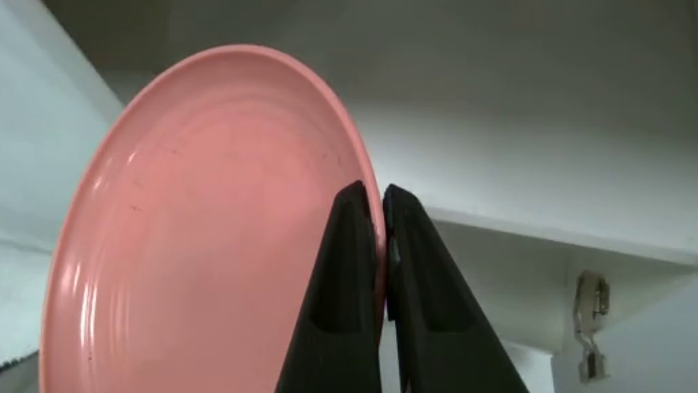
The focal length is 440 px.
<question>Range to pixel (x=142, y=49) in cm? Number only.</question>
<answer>39.5</answer>
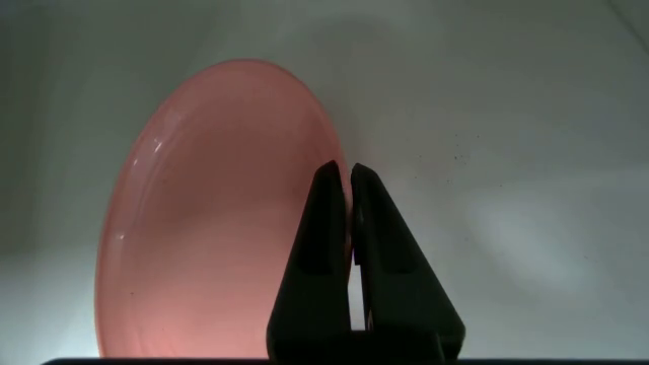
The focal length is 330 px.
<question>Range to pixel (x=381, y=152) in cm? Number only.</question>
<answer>18.4</answer>
